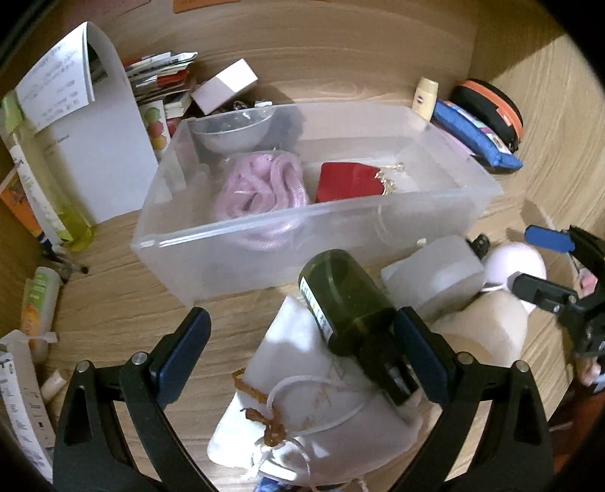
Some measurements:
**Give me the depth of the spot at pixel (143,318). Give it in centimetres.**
~14.6 centimetres

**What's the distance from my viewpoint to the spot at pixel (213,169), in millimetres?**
~236 millimetres

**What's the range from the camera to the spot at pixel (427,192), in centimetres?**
~12.1 centimetres

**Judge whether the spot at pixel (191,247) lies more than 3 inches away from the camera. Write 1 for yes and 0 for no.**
1

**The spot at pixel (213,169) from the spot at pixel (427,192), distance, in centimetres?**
~21.5 centimetres

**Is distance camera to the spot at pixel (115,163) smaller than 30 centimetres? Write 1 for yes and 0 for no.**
1

